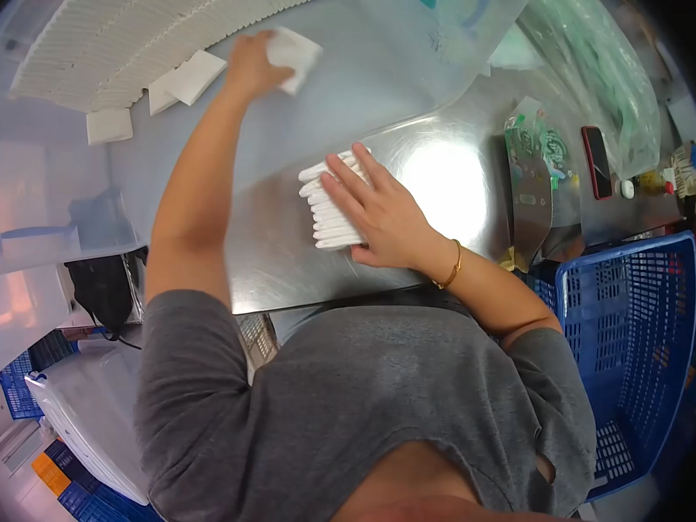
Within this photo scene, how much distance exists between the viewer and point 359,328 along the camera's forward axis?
0.25m

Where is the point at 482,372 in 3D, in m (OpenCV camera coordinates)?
(0.121, 0.096, 0.199)

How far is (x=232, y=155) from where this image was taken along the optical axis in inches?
10.52

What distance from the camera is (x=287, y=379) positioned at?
0.636 feet

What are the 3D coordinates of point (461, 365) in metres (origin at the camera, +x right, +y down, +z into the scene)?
(0.104, 0.093, 0.213)

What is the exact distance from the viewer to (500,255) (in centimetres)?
41.7

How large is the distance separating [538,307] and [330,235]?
0.936 ft

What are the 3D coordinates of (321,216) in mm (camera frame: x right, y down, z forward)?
(-33, -57, 332)

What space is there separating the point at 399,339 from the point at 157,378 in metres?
0.21

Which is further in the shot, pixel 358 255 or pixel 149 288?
pixel 358 255

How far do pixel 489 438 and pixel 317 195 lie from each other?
31.5 centimetres

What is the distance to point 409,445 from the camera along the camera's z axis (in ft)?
0.54

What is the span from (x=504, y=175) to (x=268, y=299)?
0.47m

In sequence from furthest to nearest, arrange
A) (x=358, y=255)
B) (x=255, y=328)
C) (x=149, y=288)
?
(x=255, y=328)
(x=358, y=255)
(x=149, y=288)

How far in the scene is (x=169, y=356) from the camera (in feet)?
0.50

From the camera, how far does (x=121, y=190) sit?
0.40m

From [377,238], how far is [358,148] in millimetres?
112

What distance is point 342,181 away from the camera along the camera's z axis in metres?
0.31

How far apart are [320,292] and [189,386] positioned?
0.29 meters

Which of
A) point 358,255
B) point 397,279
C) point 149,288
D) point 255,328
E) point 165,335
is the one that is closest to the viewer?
point 165,335

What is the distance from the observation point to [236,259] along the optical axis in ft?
1.42

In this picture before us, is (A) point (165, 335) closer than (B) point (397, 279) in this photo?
Yes
